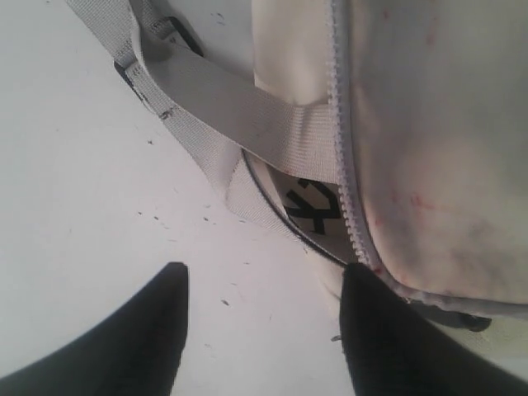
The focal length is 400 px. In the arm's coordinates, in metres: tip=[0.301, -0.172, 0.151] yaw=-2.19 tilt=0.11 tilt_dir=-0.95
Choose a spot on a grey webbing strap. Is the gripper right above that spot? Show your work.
Grey webbing strap: at (232, 108)
Spot straight below the gripper: (258, 190)
Gap right in the image ≈ -0.015 m
Gap up in the image ≈ 0.042 m
Image right, in the arm's axes = (cos(yaw), sin(yaw)) = (cos(-2.19), sin(-2.19)) = (-0.580, -0.814)
Image up, in the arm's axes = (-sin(yaw), cos(yaw)) = (0.814, -0.580)
Move = gap right × image right + gap up × image up = -0.015 × (-0.580, -0.814) + 0.042 × (0.814, -0.580) = (0.043, -0.012) m
New position = tip + move = (0.301, -0.172) + (0.043, -0.012) = (0.344, -0.184) m
Length of the move = √(0.043² + (-0.012)²) = 0.045 m
Lined up (within 0.02 m)? 0.045 ≥ 0.02, so no
